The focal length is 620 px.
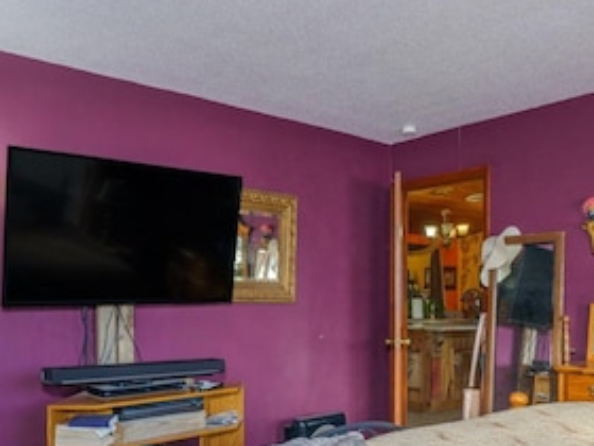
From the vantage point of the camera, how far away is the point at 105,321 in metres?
3.43

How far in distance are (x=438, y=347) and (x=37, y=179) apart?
4.69 meters

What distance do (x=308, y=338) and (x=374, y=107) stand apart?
1.66 metres

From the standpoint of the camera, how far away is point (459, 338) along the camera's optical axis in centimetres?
662

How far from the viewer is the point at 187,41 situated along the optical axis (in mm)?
3085

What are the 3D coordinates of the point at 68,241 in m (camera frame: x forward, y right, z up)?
(3.17, -1.16, -0.10)

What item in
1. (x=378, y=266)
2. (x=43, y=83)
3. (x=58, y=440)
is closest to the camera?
(x=58, y=440)

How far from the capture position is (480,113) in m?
4.19

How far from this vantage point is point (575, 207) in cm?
376

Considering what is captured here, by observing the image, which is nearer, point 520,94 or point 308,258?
point 520,94

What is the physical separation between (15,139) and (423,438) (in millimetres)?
2570

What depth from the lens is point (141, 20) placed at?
2.85 metres

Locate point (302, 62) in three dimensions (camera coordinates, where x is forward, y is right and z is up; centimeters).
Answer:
(334, 3, 83)

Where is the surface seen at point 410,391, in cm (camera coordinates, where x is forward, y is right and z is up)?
(644, 122, -182)

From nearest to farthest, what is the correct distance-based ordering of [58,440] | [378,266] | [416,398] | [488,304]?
[58,440] → [488,304] → [378,266] → [416,398]

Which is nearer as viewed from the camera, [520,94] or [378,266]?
[520,94]

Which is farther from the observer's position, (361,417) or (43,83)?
(361,417)

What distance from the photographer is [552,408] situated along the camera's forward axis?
7.38 ft

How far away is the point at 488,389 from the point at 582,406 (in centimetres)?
176

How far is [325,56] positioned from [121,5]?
1038 millimetres

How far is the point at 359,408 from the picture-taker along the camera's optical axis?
15.3ft

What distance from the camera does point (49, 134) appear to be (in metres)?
3.39

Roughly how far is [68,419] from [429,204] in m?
5.23
